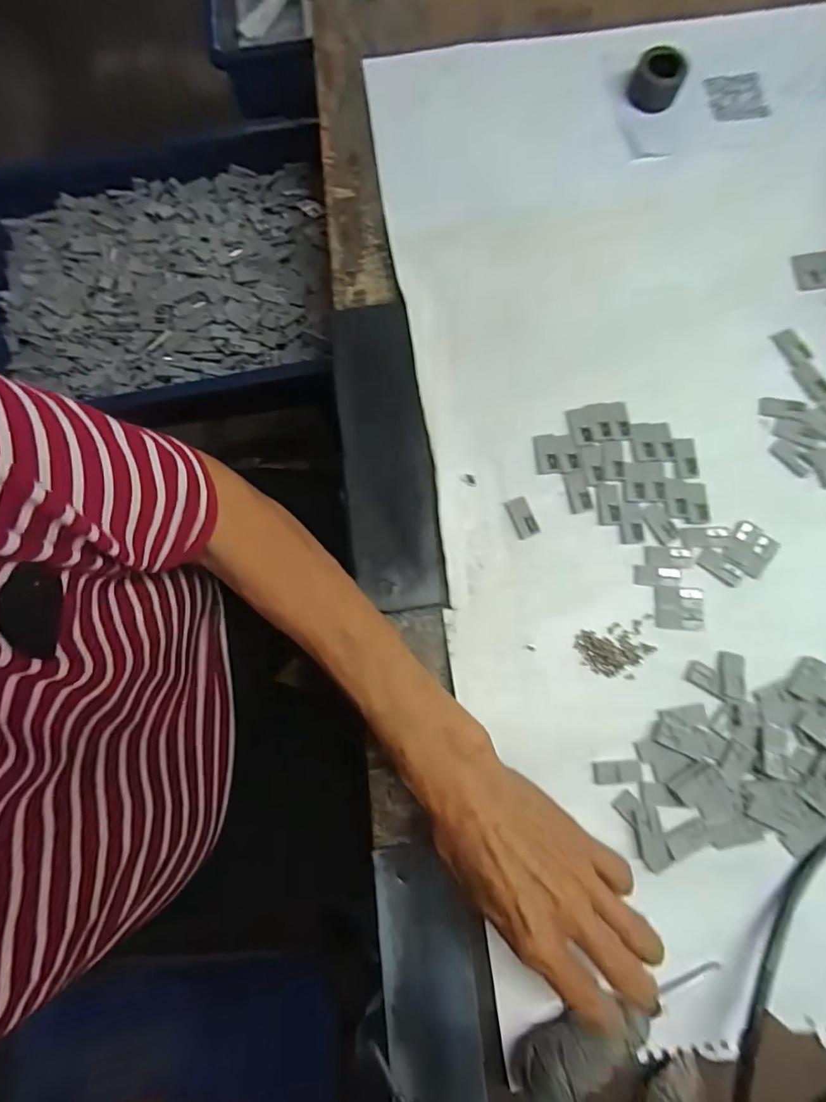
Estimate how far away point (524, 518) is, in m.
0.315
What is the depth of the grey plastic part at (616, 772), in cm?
28.9
